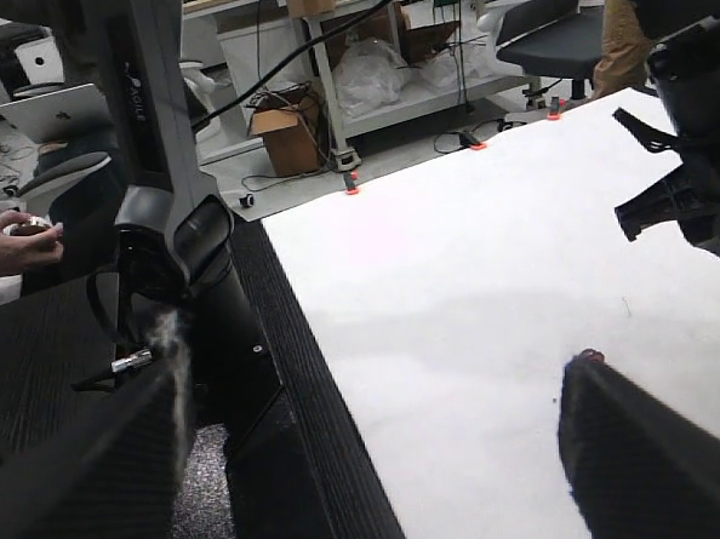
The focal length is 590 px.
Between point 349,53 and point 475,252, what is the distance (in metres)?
2.658

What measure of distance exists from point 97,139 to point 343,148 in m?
1.189

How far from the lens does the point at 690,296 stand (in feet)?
1.779

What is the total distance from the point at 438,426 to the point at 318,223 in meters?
0.391

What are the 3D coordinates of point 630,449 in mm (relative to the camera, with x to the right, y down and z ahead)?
(38, 25, 86)

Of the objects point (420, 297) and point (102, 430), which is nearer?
point (102, 430)

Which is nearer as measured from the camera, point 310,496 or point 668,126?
point 310,496

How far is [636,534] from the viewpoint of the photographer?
8.5cm

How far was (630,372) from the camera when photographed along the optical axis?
19.08 inches

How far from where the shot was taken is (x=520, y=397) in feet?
1.593

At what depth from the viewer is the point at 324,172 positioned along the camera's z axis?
276.1 cm

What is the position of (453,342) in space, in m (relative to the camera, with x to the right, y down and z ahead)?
(0.086, 0.067, 0.556)

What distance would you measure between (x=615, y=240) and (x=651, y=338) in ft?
0.507

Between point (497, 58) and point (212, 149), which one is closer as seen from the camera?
point (497, 58)

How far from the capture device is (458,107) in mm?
3150

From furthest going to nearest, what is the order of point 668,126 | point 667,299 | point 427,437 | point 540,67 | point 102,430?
point 540,67 > point 668,126 > point 667,299 > point 427,437 > point 102,430

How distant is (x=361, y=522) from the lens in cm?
41.4

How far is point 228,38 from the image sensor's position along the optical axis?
3114mm

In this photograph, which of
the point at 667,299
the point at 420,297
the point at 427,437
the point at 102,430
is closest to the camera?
the point at 102,430

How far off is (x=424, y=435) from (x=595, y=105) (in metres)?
0.689

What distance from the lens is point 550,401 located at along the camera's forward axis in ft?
1.564

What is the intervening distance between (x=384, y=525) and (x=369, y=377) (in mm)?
149

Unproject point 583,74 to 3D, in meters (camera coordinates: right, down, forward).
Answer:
(0.832, -0.726, 2.206)
